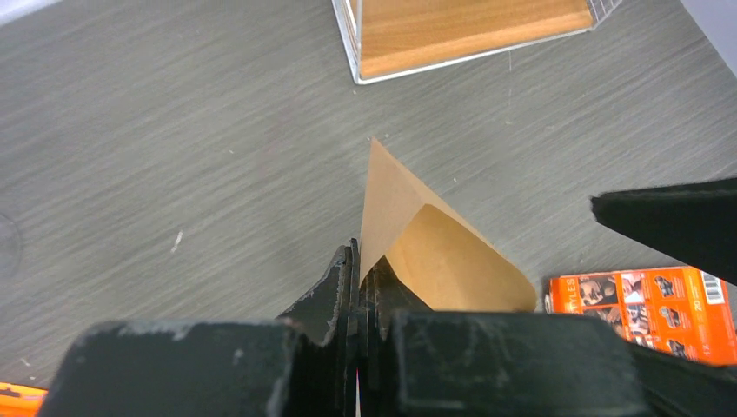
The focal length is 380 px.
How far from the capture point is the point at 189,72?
43.2cm

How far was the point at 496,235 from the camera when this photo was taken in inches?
16.32

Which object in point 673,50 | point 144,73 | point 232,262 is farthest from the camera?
point 673,50

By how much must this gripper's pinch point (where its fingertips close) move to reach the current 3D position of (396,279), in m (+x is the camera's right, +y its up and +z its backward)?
(0.011, -0.001, 0.043)

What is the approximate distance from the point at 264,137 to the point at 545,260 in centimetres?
34.1

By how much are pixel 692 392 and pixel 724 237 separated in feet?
0.26

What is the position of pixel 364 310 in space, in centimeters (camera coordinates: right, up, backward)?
(-0.1, -2.3, -8.5)

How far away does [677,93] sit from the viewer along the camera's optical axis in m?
0.45

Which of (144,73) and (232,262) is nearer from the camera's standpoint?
(232,262)

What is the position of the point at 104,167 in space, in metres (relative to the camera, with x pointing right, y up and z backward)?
(-0.291, 0.047, -0.411)

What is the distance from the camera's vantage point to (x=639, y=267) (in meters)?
0.41

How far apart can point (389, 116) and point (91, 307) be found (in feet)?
1.24

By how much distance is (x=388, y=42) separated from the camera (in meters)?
0.43

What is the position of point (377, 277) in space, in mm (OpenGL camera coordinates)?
(3, -19, -106)

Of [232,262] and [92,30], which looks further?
[92,30]

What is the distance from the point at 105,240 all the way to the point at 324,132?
0.26 m

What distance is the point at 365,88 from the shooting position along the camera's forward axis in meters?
0.44

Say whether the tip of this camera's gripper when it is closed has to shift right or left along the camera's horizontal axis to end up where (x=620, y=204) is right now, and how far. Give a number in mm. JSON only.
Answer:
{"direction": "right", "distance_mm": 109}

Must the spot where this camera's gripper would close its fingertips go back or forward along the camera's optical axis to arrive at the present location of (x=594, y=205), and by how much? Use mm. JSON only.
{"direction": "forward", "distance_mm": 19}

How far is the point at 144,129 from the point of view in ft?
1.38

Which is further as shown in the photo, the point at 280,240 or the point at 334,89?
the point at 334,89

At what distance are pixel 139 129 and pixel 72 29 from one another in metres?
0.15

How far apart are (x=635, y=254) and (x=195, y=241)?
0.48 m

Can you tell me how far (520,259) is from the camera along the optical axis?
41.2 centimetres

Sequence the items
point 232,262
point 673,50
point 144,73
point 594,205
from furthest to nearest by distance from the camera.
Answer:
point 673,50 → point 144,73 → point 232,262 → point 594,205

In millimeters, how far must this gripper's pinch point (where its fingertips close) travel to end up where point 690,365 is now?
103

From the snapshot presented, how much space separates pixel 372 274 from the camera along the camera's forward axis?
109 mm
